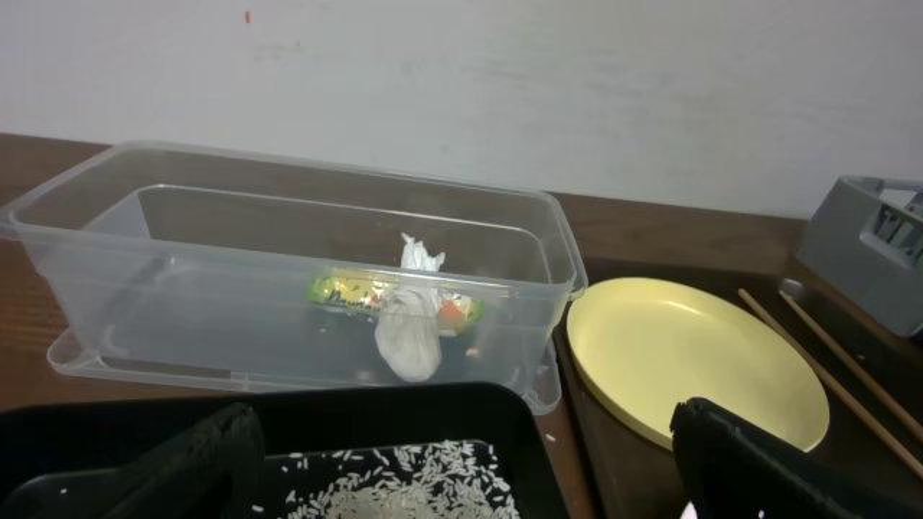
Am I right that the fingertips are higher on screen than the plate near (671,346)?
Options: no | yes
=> no
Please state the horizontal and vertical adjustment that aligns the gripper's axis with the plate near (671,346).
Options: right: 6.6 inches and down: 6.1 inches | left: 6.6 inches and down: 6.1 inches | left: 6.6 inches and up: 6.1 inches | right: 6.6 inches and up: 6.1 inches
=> right: 6.6 inches and down: 6.1 inches
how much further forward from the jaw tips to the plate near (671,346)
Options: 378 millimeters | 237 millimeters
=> 237 millimeters
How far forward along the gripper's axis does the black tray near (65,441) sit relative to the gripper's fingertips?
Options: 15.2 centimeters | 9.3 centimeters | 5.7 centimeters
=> 9.3 centimeters
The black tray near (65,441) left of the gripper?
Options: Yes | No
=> Yes
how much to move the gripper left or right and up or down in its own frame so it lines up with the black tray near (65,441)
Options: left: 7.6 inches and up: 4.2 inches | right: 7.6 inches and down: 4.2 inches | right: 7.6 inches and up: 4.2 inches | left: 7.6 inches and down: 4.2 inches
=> left: 7.6 inches and down: 4.2 inches
